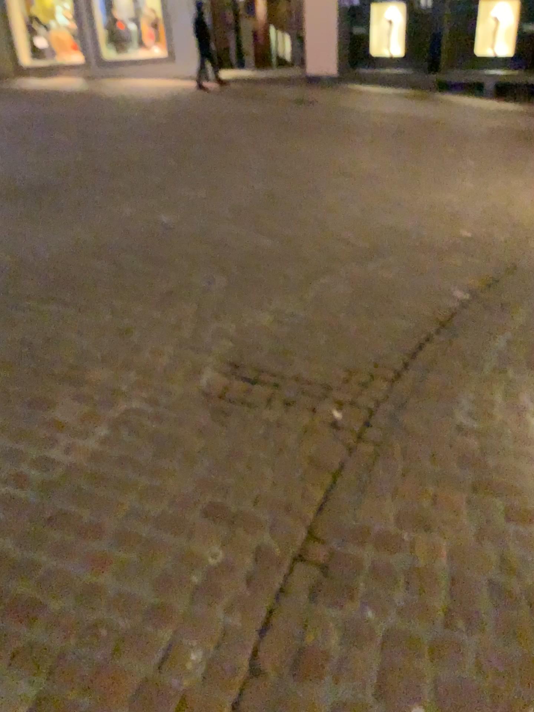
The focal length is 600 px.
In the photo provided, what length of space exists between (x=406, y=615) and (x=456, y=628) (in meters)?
0.12

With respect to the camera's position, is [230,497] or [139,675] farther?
[230,497]

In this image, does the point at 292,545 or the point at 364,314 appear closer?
the point at 292,545

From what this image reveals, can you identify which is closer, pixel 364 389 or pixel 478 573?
pixel 478 573

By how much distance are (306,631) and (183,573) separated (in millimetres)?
353

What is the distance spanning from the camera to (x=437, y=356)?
2.78 metres

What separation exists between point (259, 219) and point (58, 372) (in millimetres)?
2661

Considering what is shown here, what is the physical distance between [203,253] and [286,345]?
144cm

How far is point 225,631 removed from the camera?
55.6 inches

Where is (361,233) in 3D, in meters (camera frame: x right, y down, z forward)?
(0.73, -0.88, 4.56)

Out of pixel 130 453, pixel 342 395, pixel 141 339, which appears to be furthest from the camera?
pixel 141 339

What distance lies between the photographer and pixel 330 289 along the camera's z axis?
11.6 feet

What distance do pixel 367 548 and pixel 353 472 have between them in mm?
342

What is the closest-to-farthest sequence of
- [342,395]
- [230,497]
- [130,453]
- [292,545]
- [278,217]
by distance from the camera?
[292,545]
[230,497]
[130,453]
[342,395]
[278,217]

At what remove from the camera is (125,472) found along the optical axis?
1927 mm

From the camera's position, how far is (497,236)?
4691 mm

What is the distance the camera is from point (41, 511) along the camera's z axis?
176cm

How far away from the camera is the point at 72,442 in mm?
2066

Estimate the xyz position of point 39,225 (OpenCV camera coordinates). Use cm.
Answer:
(-171, -93, 450)

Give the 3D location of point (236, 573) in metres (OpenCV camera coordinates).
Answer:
(-0.08, 0.59, 1.57)

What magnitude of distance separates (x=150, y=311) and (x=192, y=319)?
0.80 ft

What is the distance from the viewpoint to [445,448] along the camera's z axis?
2.08m

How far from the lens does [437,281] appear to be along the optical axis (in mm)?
3752
